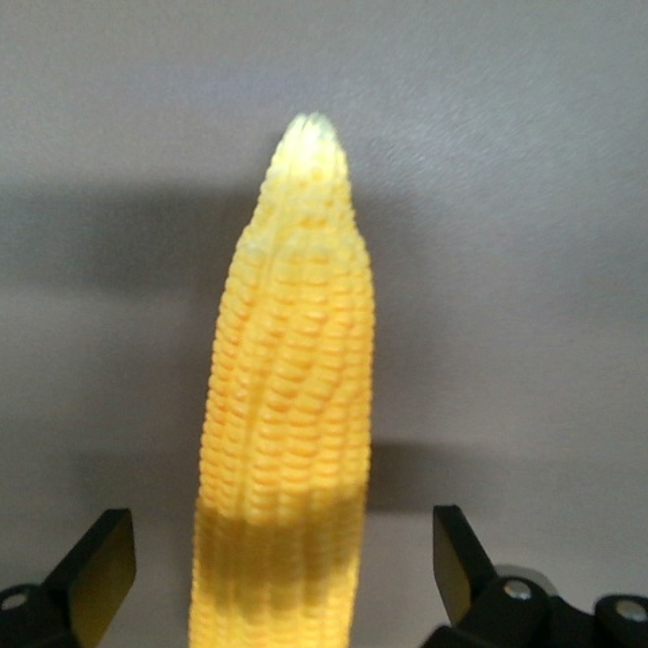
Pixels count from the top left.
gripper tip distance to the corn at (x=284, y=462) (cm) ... 4.6
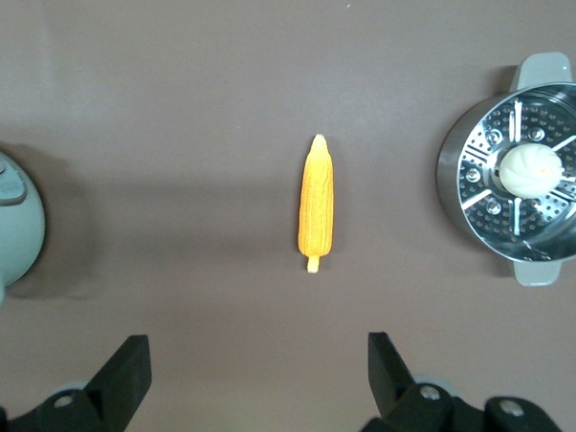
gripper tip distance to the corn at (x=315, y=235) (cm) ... 37.8
